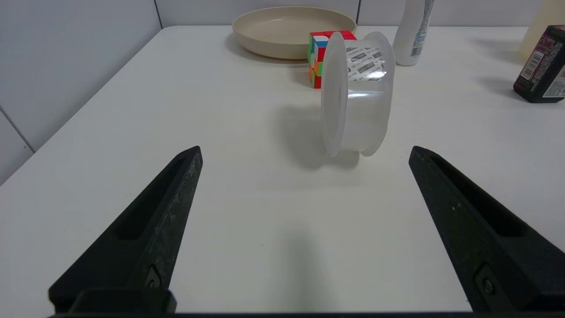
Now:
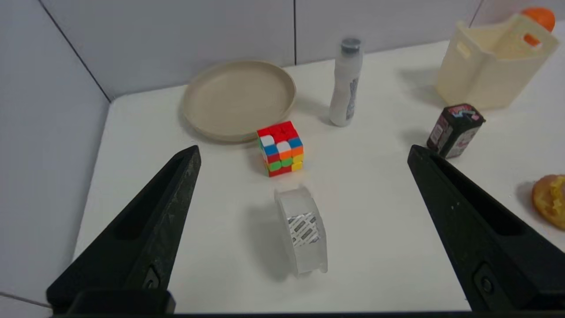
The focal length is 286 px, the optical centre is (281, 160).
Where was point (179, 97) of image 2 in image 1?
[231, 32]
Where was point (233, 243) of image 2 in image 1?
[260, 131]
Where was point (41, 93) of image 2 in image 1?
out of view
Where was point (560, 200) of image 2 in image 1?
out of view
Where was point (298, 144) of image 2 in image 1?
hidden
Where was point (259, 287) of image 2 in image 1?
[283, 172]
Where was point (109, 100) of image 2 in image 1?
[162, 27]
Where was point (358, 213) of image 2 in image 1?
[422, 129]
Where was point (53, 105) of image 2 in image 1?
out of view
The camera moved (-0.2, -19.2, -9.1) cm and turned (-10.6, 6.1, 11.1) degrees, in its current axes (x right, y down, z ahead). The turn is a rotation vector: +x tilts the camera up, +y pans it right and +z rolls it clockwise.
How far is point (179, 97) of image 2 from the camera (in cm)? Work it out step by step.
Same point in image 1: (231, 32)
Lens distortion: small
With the camera's turn undone = (231, 32) rotated by (10.6, -6.1, -11.1) degrees = (159, -26)
Shift in y = -26 − 97 = -123 px
Pixels from centre = -26 − 160 = -186 px
Depth = (focal length × move down − pixels from centre × move ahead) / shift = (286 × (-19.2) − (-186) × (-9.1)) / (-123) = (-5491.2 − 1692.6) / (-123) = -7183.8 / (-123) = 58.4 cm
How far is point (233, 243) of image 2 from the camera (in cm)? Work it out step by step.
Same point in image 1: (260, 131)
Lens distortion: small
With the camera's turn undone = (260, 131) rotated by (10.6, -6.1, -11.1) degrees = (217, 83)
Shift in y = 83 − 243 = -160 px
Pixels from centre = 83 − 160 = -77 px
Depth = (focal length × move down − pixels from centre × move ahead) / shift = (286 × (-19.2) − (-77) × (-9.1)) / (-160) = (-5491.2 − 700.7) / (-160) = -6191.9 / (-160) = 38.7 cm
